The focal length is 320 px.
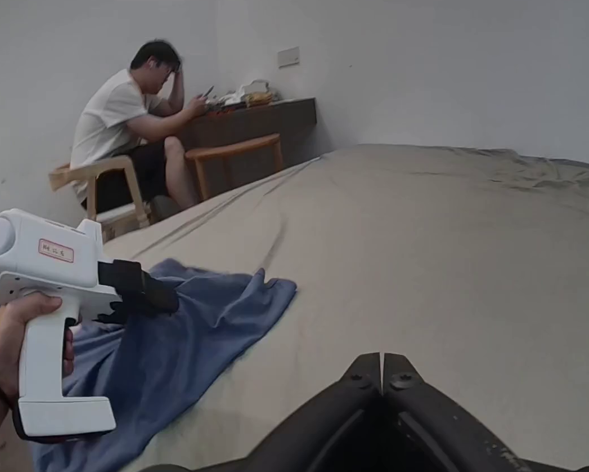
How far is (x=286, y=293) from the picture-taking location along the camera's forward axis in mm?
489

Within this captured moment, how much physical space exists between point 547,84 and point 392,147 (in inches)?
27.58

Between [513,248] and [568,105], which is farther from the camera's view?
[568,105]

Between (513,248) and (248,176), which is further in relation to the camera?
(248,176)

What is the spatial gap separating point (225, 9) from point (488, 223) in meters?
2.24

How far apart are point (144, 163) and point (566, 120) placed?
1.72 metres

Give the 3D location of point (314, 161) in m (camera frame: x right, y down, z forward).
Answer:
(0.076, -0.298, 1.276)

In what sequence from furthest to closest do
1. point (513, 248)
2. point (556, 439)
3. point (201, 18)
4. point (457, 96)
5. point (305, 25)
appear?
point (201, 18) > point (305, 25) > point (457, 96) > point (513, 248) > point (556, 439)

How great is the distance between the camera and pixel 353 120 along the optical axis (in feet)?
4.90

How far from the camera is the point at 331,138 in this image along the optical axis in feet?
5.39

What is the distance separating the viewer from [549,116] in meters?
0.82

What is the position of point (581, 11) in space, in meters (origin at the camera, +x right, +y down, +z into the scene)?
(0.893, -0.772, 0.569)

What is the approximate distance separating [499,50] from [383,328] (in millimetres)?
1112

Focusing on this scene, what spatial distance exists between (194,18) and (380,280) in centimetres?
232.5

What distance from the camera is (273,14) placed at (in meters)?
1.60

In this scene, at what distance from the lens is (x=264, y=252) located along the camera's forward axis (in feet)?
2.09

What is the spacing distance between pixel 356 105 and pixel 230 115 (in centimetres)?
60.0

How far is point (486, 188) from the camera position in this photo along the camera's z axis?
736 millimetres

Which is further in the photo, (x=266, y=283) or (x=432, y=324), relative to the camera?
(x=266, y=283)

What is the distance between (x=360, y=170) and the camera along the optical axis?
1.06 metres

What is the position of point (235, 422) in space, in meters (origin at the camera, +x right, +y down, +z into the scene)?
(-0.074, 0.195, 0.309)

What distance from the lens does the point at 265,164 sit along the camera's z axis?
60.80 inches

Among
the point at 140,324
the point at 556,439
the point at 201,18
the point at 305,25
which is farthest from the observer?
the point at 201,18
